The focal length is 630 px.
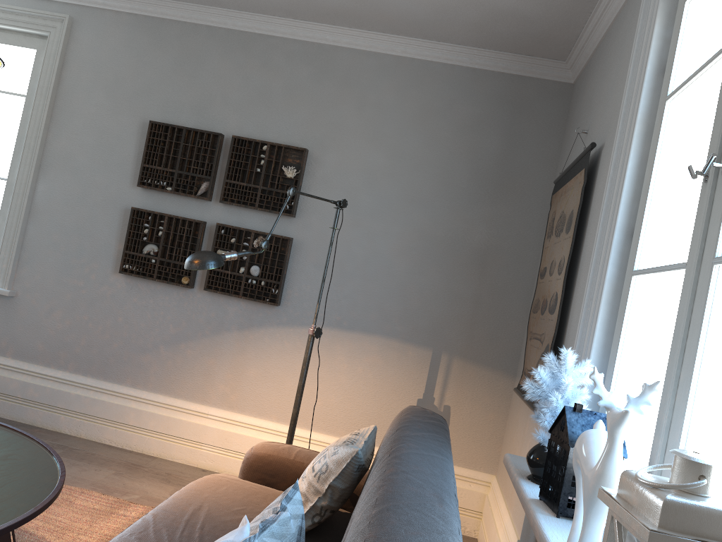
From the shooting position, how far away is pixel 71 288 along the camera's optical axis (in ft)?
12.8

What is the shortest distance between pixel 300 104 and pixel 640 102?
2.23 m

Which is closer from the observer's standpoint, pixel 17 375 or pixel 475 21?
pixel 475 21

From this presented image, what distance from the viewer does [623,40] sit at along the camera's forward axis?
2.55m

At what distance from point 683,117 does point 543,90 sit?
1972 mm

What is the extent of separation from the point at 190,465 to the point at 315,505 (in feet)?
6.63

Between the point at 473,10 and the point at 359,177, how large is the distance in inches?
44.0

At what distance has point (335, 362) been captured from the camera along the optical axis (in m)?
3.70

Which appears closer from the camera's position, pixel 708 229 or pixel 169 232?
pixel 708 229

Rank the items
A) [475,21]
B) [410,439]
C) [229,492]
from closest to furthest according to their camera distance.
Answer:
[410,439]
[229,492]
[475,21]

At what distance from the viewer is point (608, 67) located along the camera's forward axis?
8.98 ft

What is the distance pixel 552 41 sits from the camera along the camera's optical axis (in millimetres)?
3342

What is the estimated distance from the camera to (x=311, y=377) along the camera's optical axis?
371cm

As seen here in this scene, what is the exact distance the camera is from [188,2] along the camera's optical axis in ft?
12.6

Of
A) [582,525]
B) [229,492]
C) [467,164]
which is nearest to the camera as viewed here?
[582,525]

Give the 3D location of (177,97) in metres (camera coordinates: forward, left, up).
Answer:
(3.91, 1.15, 1.06)

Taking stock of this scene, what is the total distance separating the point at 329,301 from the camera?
3.72 metres

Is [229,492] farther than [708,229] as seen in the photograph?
Yes

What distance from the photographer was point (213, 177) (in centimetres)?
379

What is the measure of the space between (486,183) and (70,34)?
9.22 feet

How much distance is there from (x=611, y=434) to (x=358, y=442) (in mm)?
1129

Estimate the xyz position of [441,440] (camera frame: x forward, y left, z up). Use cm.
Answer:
(201, -26, -56)

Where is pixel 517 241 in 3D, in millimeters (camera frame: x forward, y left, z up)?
(3615, -903, 150)
